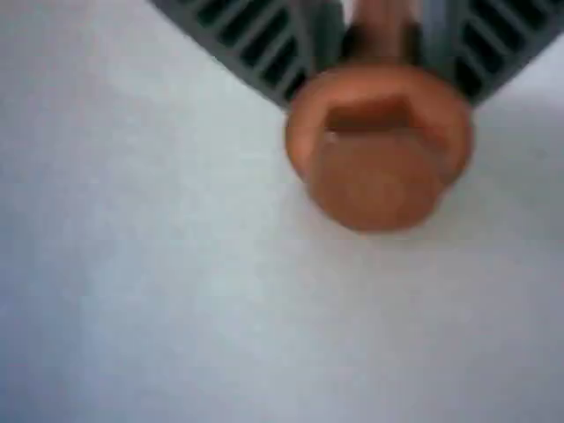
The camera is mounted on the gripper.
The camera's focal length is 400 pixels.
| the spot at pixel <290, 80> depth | 7.1 centimeters |
